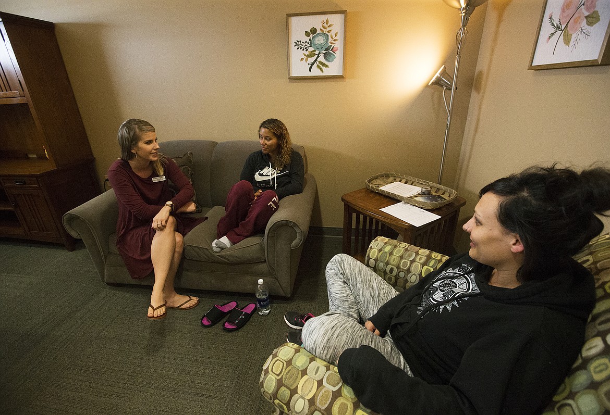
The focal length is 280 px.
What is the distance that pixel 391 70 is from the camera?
211 cm

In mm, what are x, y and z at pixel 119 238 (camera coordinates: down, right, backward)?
(194, -1170, -1777)

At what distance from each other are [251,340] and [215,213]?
39.1 inches

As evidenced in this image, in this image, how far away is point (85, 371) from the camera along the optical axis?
1.44 m

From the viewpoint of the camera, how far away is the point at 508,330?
0.63m

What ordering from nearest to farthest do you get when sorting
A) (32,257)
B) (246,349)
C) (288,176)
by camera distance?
1. (246,349)
2. (288,176)
3. (32,257)

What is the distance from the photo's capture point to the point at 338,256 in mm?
1322

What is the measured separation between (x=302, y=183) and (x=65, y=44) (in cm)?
234

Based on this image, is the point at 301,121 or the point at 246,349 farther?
the point at 301,121

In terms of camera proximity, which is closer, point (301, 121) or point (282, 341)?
point (282, 341)

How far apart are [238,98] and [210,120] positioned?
12.6 inches

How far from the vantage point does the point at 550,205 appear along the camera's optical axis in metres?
0.63

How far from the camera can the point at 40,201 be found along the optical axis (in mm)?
2334

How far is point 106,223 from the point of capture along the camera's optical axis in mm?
1843

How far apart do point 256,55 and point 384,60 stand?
98cm

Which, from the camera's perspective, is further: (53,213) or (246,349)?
(53,213)

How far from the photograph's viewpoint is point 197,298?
188 centimetres

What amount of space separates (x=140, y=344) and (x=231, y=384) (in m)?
0.61

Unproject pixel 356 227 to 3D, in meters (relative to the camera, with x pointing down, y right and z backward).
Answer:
(0.15, 0.37, -2.02)

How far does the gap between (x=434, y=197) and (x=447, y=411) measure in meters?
1.35

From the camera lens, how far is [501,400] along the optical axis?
583mm

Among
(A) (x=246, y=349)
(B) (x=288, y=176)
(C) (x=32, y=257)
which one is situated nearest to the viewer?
(A) (x=246, y=349)

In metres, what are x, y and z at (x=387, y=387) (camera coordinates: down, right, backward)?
(0.43, 0.20, -0.68)
